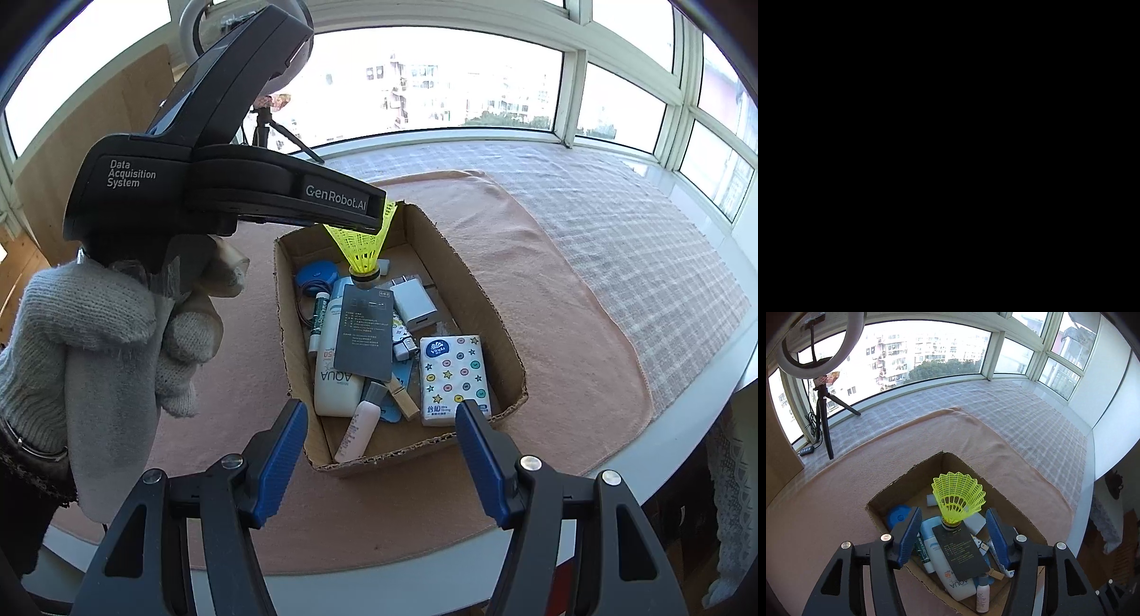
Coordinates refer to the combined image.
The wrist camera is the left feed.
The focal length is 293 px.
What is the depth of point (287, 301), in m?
0.28
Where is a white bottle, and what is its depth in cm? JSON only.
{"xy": [331, 384], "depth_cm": 23.9}
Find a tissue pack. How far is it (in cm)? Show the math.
Pixel: (452, 379)
Opposite edges: (420, 381), (487, 379)
Span in the image = √((487 - 420)² + (381 - 379)²) = 67 px
True span ≈ 5.4 cm
Distance = focal length · true span / span in the image = 293 · 5.4 / 67 = 23.6 cm
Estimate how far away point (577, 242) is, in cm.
36.3
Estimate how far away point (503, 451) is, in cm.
7.9
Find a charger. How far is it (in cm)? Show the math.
Pixel: (414, 308)
Opposite edges: (403, 282), (425, 326)
Span in the image = √((425 - 403)² + (326 - 282)²) = 49 px
True span ≈ 5.1 cm
Distance = focal length · true span / span in the image = 293 · 5.1 / 49 = 30.5 cm
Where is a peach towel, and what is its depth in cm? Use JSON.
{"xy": [568, 303], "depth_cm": 29.8}
